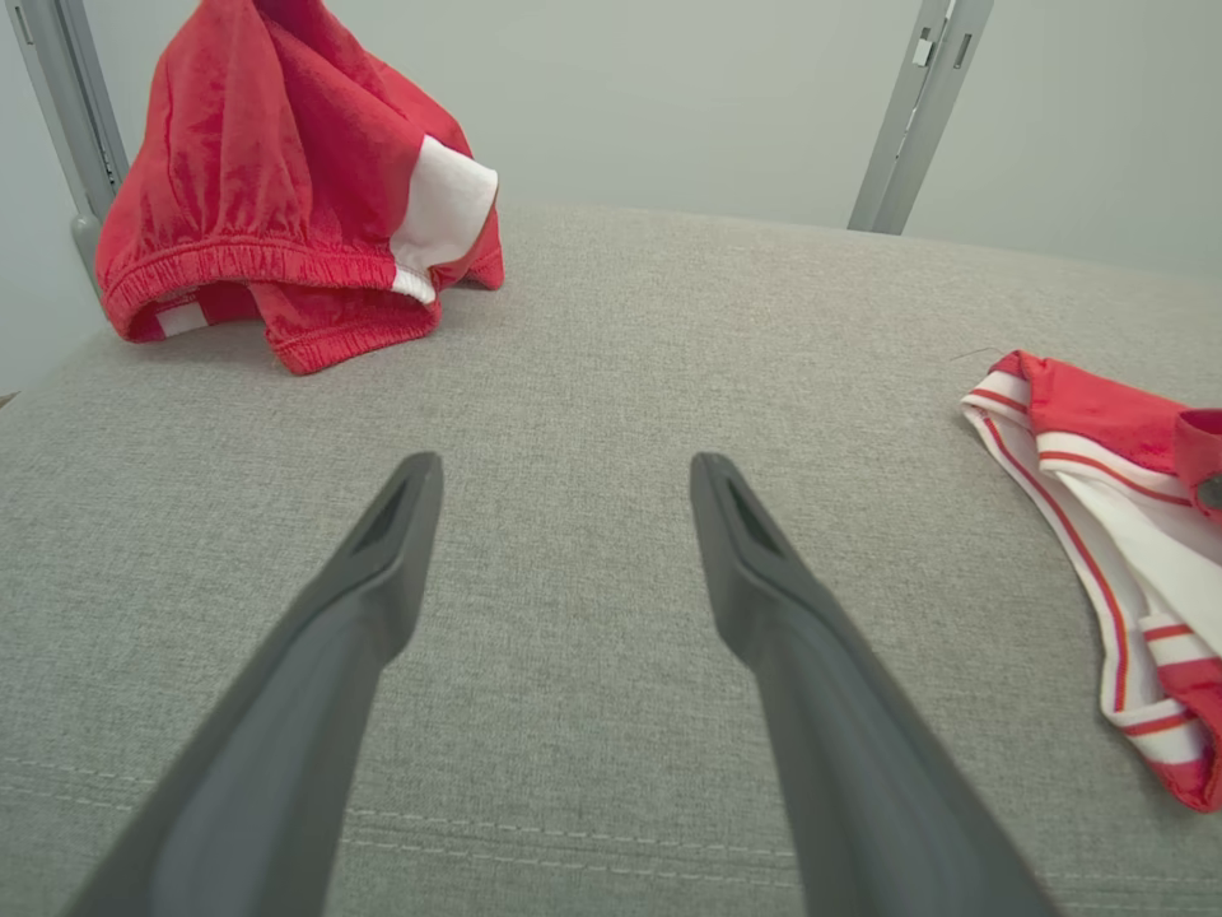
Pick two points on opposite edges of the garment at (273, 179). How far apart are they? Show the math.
True span ≈ 15.3 cm
Edge pixels: (137, 153), (495, 223)
Span in the image = √((495 - 137)² + (223 - 153)²) = 365 px
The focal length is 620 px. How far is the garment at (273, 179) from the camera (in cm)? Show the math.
Distance = focal length · true span / span in the image = 620 · 15.3 / 365 = 26.0 cm
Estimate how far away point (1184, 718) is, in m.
0.184
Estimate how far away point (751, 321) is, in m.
0.340
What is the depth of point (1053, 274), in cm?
43.9
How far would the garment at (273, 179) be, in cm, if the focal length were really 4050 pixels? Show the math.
Distance = focal length · true span / span in the image = 4050 · 15.3 / 365 = 169.8 cm
